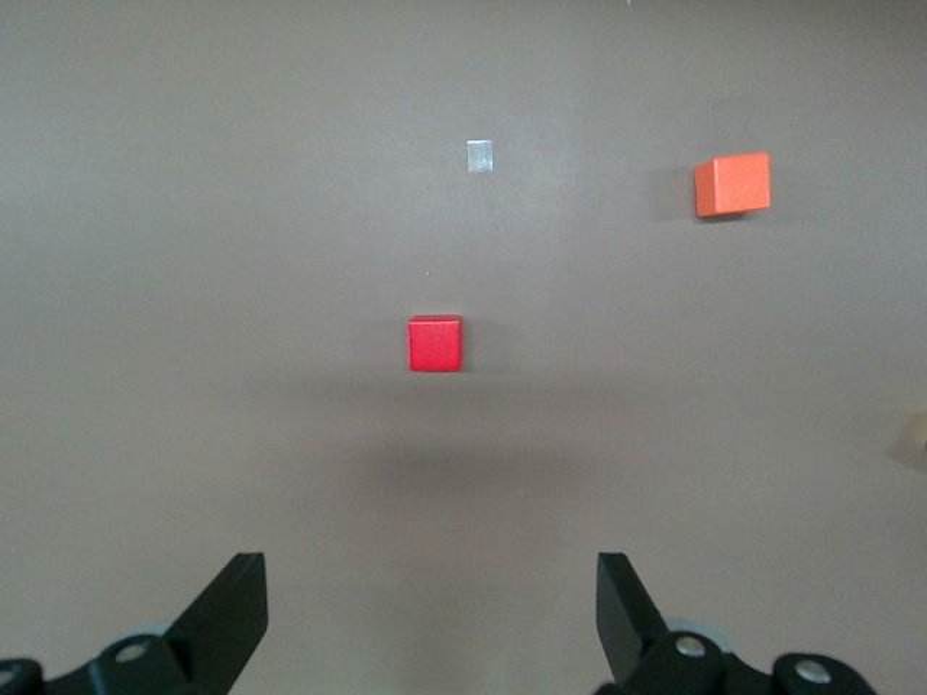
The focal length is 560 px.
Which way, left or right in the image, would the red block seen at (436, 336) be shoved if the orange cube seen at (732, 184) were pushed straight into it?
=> Left
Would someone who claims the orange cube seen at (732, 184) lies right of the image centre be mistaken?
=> No
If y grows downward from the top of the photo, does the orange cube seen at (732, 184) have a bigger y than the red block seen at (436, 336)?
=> No
